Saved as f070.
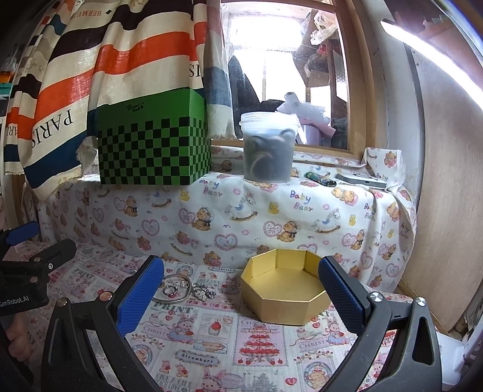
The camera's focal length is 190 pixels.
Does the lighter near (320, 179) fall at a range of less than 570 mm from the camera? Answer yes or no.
yes

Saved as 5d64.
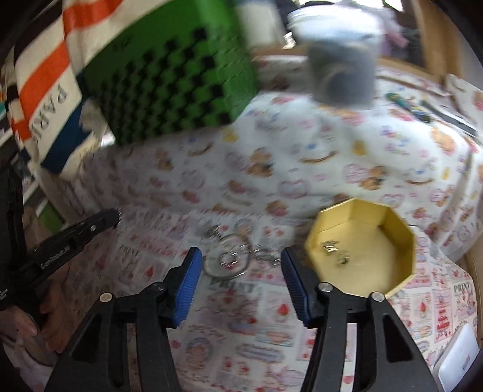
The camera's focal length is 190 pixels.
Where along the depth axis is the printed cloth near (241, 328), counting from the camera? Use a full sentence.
The printed cloth near (241, 328) has a depth from the camera of 149 mm.

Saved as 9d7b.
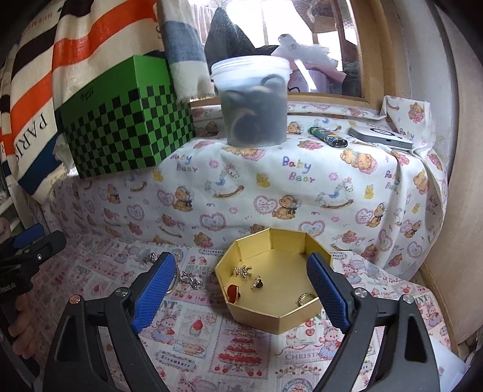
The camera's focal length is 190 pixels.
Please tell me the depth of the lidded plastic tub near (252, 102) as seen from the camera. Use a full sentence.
Looking through the camera, the lidded plastic tub near (252, 102) is about 173 mm away.

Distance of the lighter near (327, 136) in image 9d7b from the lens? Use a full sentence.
Measured from the camera, the lighter near (327, 136) in image 9d7b is 194 mm away.

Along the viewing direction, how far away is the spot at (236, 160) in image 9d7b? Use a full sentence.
From where the picture was taken, the spot at (236, 160) in image 9d7b is about 192 mm away.

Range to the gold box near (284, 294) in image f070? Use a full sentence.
Relative to the camera, the gold box near (284, 294) in image f070 sits at a depth of 223 mm.

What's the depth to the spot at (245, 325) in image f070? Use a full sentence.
The spot at (245, 325) in image f070 lies at roughly 178 mm from the camera.

